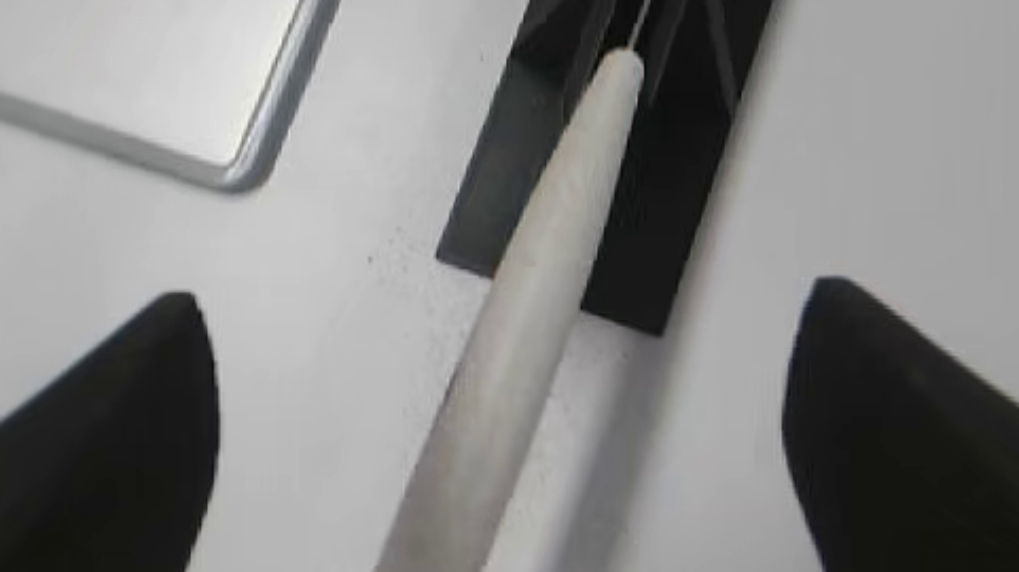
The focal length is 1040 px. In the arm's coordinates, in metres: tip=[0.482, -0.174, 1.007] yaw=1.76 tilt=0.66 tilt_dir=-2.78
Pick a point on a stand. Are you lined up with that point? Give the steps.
Stand: pixel (683, 3)
Spot straight below the gripper: (552, 378)
Error right in the picture ≈ 0.028 m
Error up in the picture ≈ 0.079 m
Picture right, in the arm's axes = (cos(yaw), sin(yaw)) = (cos(1.76), sin(1.76)) = (-0.188, 0.982)
Picture up, in the arm's axes = (-sin(yaw), cos(yaw)) = (-0.982, -0.188)
Move = error right * picture right + error up * picture up = 0.028 * (-0.188, 0.982) + 0.079 * (-0.982, -0.188) = (-0.083, 0.013) m
New position = tip + move = (0.482, -0.174) + (-0.083, 0.013) = (0.399, -0.161) m
Distance to move = sqrt((-0.083)^2 + 0.013^2) = 0.084 m
Lined up (within 0.02 m)? 0.084 >= 0.02, so no
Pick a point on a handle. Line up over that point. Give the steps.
Handle: pixel (513, 386)
Spot straight below the gripper: (552, 378)
Error right in the picture ≈ -0.006 m
Error up in the picture ≈ -0.002 m
Picture right, in the arm's axes = (cos(yaw), sin(yaw)) = (cos(1.76), sin(1.76)) = (-0.188, 0.982)
Picture up, in the arm's axes = (-sin(yaw), cos(yaw)) = (-0.982, -0.188)
Move = error right * picture right + error up * picture up = -0.006 * (-0.188, 0.982) + (-0.002) * (-0.982, -0.188) = (0.003, -0.006) m
New position = tip + move = (0.482, -0.174) + (0.003, -0.006) = (0.485, -0.180) m
Distance to move = sqrt(0.003^2 + (-0.006)^2) = 0.007 m
Already lined up (within 0.02 m)? 0.007 < 0.02, so yes
